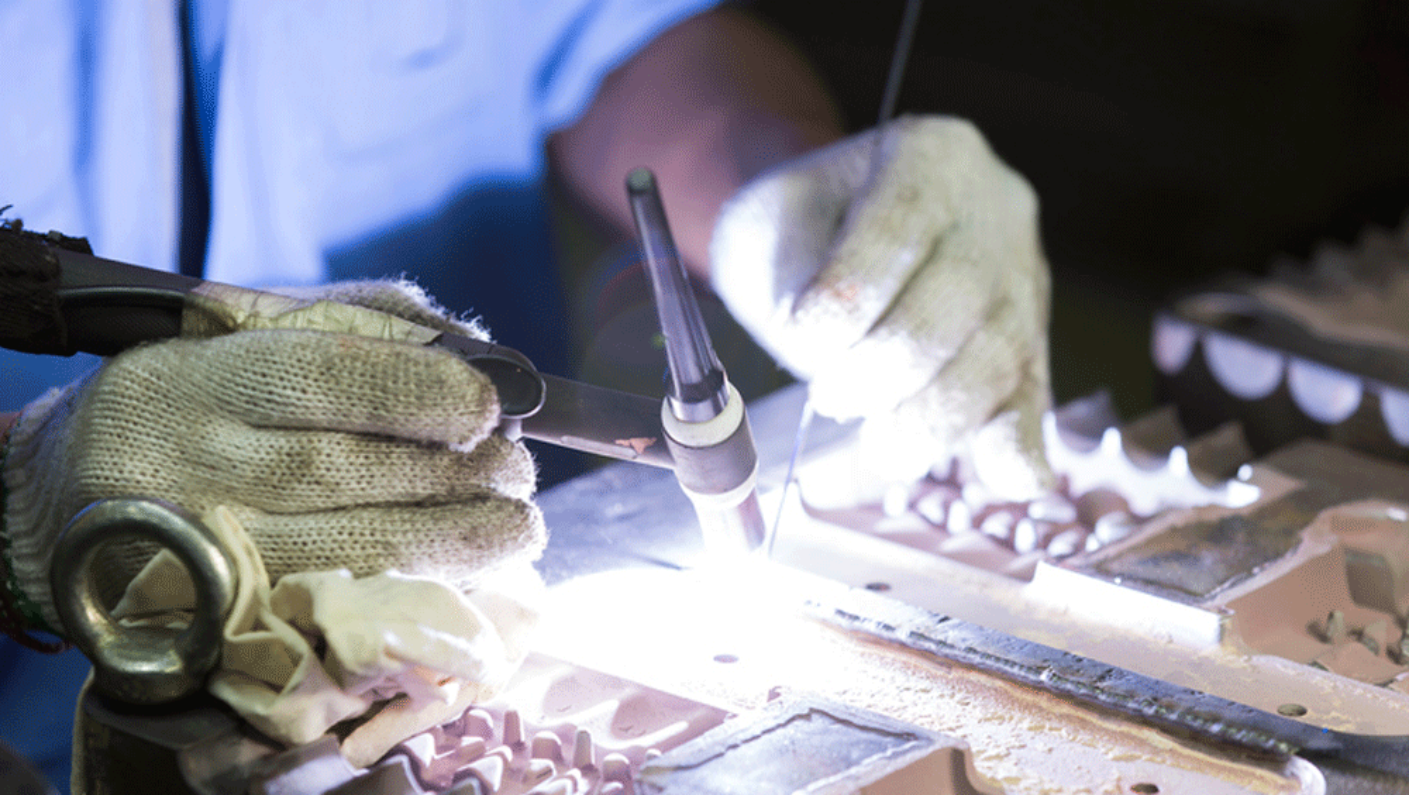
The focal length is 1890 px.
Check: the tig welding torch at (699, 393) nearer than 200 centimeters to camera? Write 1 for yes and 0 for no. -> 1
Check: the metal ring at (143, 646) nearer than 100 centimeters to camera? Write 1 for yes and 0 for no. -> 1
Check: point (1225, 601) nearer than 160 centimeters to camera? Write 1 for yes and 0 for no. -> 1
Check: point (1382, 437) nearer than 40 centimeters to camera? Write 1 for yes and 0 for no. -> 0
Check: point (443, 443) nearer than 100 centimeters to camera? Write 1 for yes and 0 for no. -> 1
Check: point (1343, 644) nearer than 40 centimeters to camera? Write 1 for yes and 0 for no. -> 0
